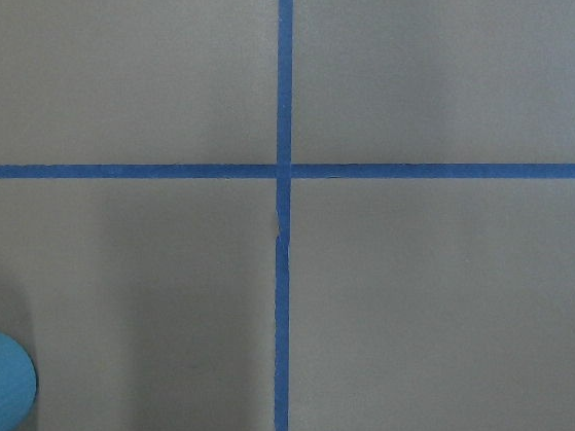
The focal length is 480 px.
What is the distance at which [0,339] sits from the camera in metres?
0.331

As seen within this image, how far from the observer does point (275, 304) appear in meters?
0.335

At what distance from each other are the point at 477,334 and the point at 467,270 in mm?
45

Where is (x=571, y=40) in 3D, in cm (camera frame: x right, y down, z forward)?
(19.2, -11.8, 32.4)

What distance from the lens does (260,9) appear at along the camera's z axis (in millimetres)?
333

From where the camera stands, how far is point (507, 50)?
1.068 ft

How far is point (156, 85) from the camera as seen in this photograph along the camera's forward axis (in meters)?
0.336

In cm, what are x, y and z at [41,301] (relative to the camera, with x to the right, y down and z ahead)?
(-17.9, 6.3, 34.3)

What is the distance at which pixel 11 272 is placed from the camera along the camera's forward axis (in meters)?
0.343

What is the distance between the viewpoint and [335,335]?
333 mm

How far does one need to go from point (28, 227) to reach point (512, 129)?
349mm

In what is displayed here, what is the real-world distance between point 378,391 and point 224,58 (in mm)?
257

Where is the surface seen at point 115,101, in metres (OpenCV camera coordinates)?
(-0.123, -0.082, 0.338)

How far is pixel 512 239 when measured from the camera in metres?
0.328

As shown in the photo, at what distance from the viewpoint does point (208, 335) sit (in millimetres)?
337

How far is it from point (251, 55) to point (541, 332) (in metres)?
0.276

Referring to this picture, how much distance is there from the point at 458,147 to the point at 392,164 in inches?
1.80

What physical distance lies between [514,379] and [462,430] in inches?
1.98
